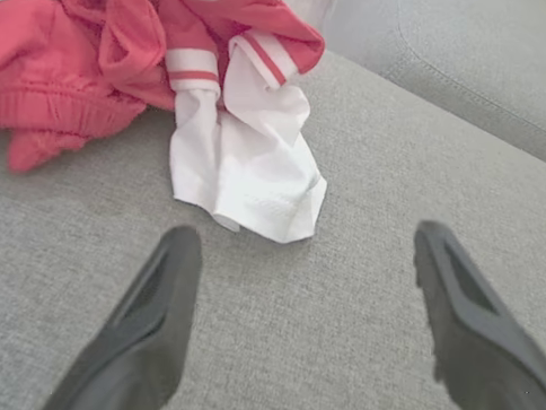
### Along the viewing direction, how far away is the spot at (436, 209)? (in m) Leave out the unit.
0.315

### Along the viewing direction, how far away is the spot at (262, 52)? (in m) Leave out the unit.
0.240

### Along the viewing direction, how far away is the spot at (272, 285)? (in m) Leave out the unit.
0.228

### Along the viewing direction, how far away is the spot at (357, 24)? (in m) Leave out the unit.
0.805

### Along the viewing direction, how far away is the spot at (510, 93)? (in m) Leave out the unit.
0.661

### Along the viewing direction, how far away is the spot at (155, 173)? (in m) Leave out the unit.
0.246

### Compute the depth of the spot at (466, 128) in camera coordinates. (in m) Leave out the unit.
0.453

